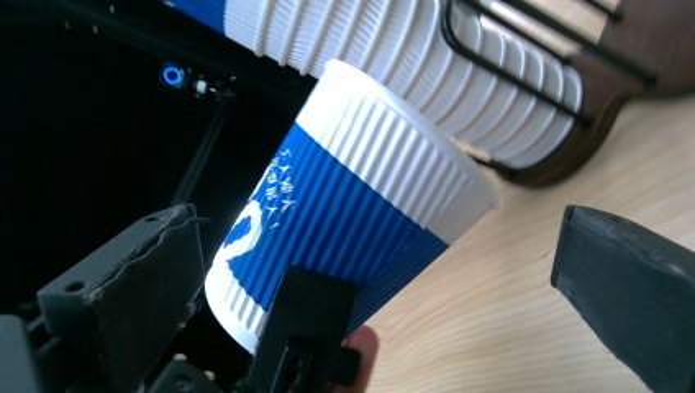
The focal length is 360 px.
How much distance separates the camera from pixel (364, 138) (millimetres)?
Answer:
The range from the camera to pixel (364, 138) is 99 mm.
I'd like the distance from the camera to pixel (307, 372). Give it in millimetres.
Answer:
Pixel (307, 372) has a depth from the camera of 84 mm.
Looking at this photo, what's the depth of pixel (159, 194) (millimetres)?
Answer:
Pixel (159, 194) is at a depth of 1223 mm.
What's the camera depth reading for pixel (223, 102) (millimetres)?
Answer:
Seen from the camera, pixel (223, 102) lies at a depth of 1344 mm.
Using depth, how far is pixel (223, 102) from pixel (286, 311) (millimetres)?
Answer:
distance from pixel (223, 102) to pixel (286, 311) is roughly 1392 mm
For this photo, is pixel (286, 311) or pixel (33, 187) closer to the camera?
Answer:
Of pixel (33, 187) and pixel (286, 311), the one nearer the lens is pixel (286, 311).
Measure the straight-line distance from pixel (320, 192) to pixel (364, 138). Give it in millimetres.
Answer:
As the crow flies, pixel (320, 192) to pixel (364, 138) is 20 mm.
